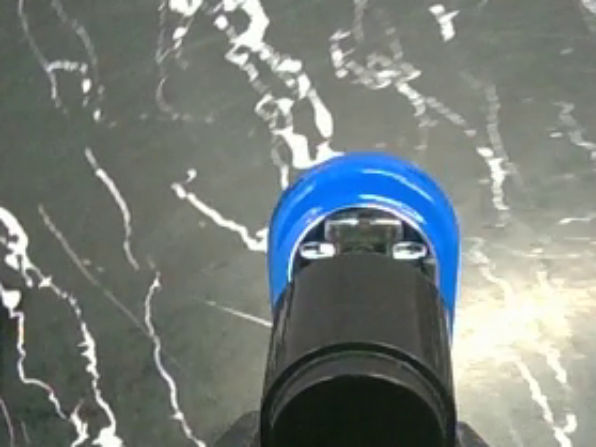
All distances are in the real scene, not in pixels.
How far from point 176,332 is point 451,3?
0.183 meters

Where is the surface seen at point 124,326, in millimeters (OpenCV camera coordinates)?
(-69, 42, 343)

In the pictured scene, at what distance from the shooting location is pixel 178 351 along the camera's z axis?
339 mm

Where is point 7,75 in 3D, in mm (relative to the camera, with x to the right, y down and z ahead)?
(-120, -60, 368)

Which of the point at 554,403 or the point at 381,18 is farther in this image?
the point at 381,18

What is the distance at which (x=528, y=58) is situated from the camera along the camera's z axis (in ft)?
1.195

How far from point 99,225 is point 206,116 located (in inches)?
2.48

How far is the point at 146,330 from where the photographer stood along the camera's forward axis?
34.2 centimetres

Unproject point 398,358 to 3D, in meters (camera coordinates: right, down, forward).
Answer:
(0.014, 0.018, 0.111)

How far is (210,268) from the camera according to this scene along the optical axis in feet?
1.138

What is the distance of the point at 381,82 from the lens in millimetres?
363

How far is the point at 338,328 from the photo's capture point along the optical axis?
11.3cm

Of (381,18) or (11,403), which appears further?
(381,18)

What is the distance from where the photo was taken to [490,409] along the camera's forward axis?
13.01 inches

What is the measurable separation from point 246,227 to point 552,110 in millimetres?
139

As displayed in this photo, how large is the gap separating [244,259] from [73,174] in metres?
0.079

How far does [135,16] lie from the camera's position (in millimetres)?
373

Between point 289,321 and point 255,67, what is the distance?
0.844 ft

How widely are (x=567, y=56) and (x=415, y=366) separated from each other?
0.288 meters

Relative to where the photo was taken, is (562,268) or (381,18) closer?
(562,268)

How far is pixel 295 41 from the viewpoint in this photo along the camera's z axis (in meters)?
0.368
